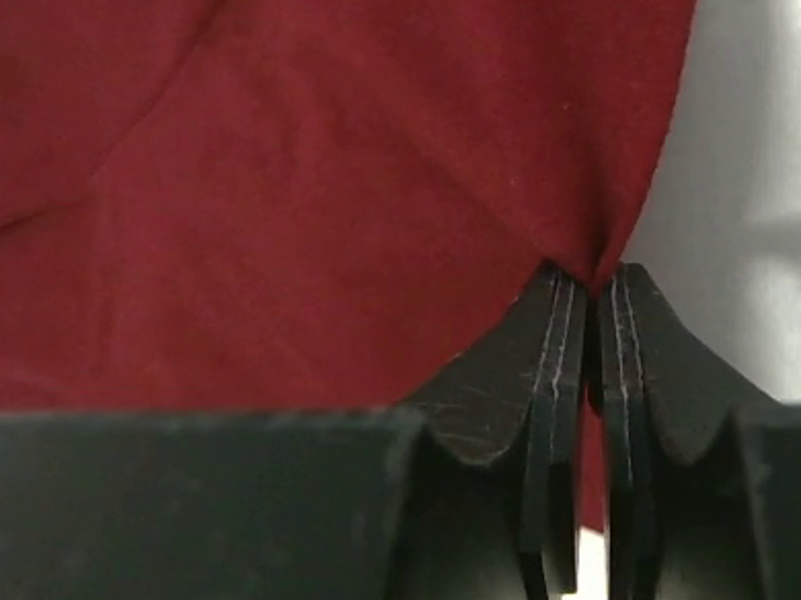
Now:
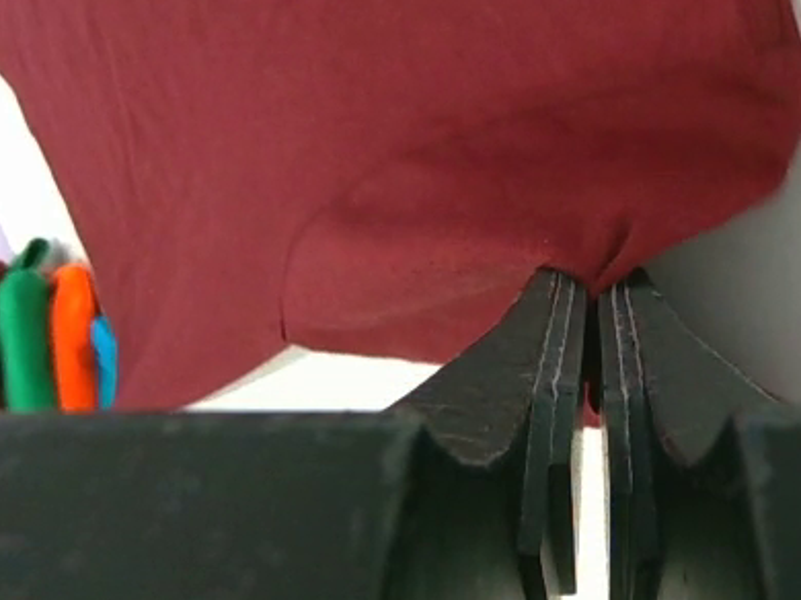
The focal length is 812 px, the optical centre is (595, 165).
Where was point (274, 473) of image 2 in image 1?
on the gripper
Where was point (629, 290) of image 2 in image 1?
on the gripper
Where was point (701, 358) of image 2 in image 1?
on the gripper
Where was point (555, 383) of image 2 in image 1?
on the gripper
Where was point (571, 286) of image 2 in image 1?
on the gripper
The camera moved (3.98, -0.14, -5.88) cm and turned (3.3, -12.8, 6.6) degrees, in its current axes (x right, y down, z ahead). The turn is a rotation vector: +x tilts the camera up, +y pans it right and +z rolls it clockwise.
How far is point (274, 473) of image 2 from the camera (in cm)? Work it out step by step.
Match in image 1: it moves with the camera, so can't triangulate
Depth by eye ~ 3.1 cm
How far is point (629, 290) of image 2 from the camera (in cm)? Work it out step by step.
Match in image 1: it moves with the camera, so can't triangulate
Depth by eye ~ 12.0 cm
